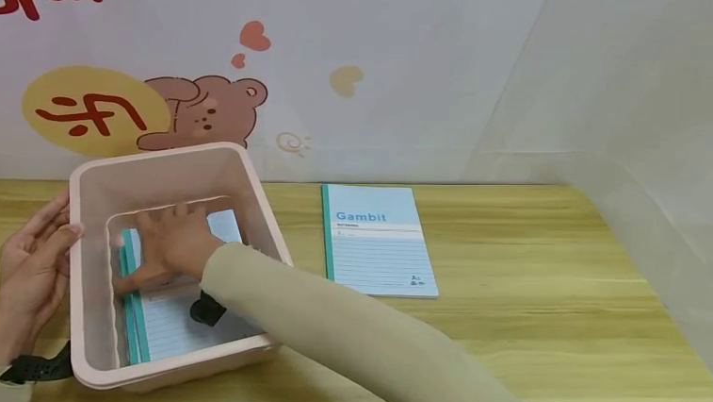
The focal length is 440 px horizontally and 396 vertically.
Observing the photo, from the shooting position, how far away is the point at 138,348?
464 millimetres

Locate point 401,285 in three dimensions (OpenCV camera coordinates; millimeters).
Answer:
(58, 123, 613)

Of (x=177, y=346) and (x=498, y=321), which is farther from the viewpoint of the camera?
(x=498, y=321)

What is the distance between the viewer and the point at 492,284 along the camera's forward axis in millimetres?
666

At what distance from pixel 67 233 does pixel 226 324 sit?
0.208m

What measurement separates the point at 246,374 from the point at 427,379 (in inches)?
10.66

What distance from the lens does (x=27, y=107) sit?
475mm

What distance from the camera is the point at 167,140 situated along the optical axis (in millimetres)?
592

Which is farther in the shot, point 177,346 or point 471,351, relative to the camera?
point 471,351

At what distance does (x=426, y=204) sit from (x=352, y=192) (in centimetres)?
11.6

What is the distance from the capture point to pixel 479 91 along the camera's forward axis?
0.632 meters

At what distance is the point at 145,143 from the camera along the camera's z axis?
1.914 feet

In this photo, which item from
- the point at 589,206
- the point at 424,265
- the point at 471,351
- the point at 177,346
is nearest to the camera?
the point at 177,346

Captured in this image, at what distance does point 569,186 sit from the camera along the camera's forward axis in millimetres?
829

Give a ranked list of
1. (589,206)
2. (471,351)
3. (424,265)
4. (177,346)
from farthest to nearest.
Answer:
(589,206) > (424,265) > (471,351) > (177,346)

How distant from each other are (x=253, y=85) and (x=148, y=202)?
220mm

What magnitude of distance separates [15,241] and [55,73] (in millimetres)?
219

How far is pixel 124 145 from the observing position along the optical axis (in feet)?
1.876

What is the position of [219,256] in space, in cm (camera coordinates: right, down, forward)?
(-12.5, 5.7, 39.1)

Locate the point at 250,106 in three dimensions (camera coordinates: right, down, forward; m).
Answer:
(-0.144, -0.143, 0.585)

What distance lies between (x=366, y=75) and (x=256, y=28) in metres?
0.156

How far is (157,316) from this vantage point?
481 millimetres
